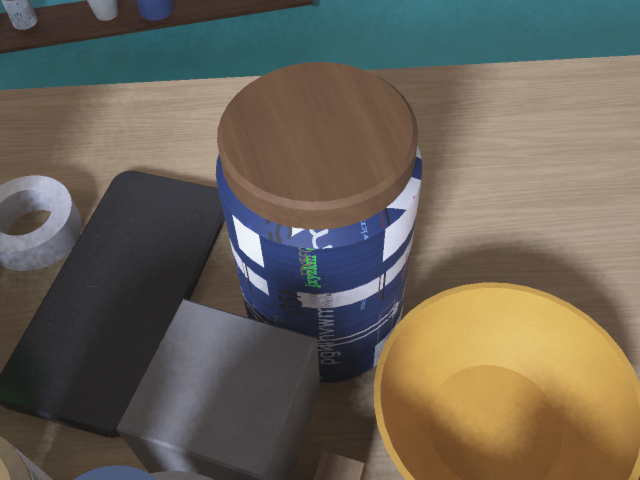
As far as I can tell, the bowl near [506, 390] is 33.7 cm from the camera.
distance from the cube near [224, 397] to the bowl near [506, 390] is roughly 14.1 cm
In this image, the depth of the phone near [113, 302] is roughly 36.5 cm.
The distance between the lens and the cube near [224, 397] is 27.7 cm.
